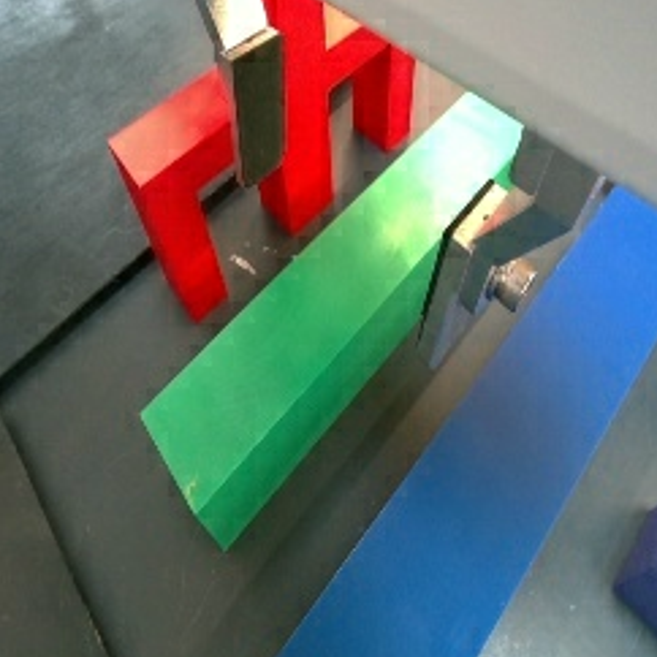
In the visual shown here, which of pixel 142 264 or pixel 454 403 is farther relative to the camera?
pixel 142 264

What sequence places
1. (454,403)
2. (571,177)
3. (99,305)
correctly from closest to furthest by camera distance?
(571,177)
(454,403)
(99,305)

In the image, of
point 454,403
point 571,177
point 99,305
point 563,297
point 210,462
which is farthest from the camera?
point 99,305

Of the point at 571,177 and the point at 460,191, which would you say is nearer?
the point at 571,177

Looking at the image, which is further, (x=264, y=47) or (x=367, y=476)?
(x=367, y=476)

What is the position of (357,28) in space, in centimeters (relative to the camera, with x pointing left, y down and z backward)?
(-1.3, -10.3, -19.3)

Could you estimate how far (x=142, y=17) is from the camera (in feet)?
0.721

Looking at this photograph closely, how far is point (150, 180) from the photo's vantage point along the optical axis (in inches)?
6.15

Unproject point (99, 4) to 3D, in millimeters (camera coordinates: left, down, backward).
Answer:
(117, -124, -210)

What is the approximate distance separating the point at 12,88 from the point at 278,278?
0.488ft

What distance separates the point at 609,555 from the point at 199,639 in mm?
149

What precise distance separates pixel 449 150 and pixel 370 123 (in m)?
0.070

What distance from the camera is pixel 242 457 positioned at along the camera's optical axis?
0.139 metres

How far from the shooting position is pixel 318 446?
7.03 inches

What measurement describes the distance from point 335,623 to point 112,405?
0.426 ft

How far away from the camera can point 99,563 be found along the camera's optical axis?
162 mm

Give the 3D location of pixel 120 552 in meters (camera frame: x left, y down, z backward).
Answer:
(0.082, 0.066, -0.163)

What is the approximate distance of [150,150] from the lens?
16.2 cm

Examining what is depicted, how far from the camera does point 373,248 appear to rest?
0.175m

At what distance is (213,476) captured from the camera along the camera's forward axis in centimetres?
13.7

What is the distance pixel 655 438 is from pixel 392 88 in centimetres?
17.1

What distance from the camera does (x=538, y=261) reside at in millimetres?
214

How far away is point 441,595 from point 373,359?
0.080 meters
